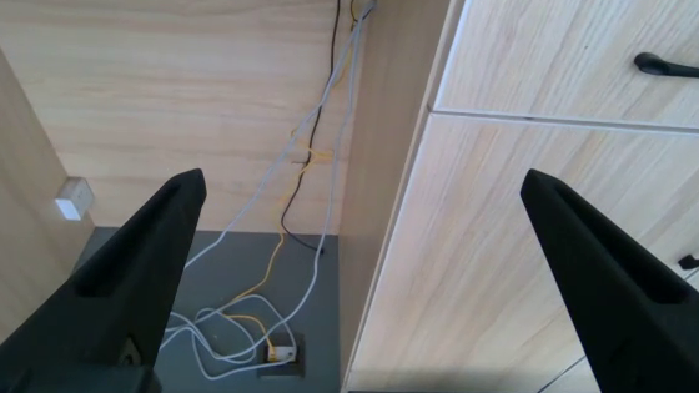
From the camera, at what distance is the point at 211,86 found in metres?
0.938

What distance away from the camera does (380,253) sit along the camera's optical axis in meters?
0.558

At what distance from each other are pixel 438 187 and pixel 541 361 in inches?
20.24

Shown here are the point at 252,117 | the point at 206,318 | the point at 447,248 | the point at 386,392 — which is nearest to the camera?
the point at 447,248

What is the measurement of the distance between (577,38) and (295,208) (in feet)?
3.099

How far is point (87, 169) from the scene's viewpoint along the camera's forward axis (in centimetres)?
109.6

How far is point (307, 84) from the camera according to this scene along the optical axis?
0.933 metres

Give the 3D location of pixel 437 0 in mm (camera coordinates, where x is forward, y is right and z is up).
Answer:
(351, 70, 156)

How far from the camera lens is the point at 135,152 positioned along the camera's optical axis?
106.2 cm

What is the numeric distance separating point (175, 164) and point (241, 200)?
19.9cm

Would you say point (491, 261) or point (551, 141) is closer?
point (551, 141)

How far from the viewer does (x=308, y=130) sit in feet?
3.343

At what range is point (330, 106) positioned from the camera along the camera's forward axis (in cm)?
96.8

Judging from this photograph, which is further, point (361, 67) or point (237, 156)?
point (237, 156)

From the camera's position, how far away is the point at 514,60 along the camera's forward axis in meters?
0.352

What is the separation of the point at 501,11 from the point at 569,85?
9.7cm

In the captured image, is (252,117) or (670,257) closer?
(670,257)

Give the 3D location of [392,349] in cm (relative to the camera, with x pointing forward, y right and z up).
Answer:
(75.5, 7.4, -27.5)

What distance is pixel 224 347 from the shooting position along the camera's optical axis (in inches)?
41.67

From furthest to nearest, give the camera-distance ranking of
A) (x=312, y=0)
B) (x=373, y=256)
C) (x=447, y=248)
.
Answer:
(x=312, y=0) > (x=373, y=256) > (x=447, y=248)

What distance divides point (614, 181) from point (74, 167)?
3.859 feet

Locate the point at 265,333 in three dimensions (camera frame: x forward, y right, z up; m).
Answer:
(1.063, -0.213, -0.350)

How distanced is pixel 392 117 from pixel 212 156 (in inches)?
26.79
